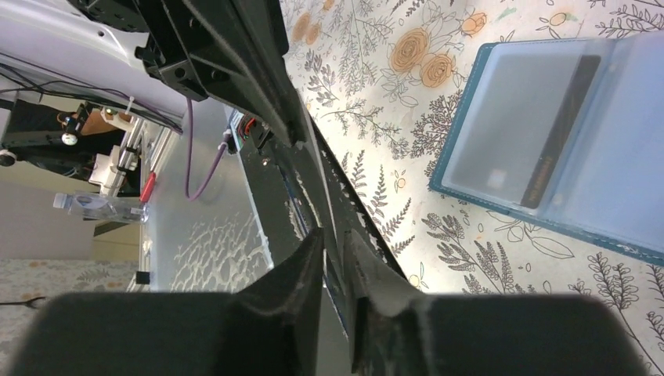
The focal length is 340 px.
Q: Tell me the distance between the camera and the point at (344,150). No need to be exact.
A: 13 in.
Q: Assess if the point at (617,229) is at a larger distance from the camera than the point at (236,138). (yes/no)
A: No.
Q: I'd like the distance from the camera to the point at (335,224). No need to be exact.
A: 12 in.
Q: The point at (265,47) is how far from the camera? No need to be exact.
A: 6 in.
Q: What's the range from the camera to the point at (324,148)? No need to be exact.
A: 14 in.
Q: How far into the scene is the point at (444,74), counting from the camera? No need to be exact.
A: 10 in.
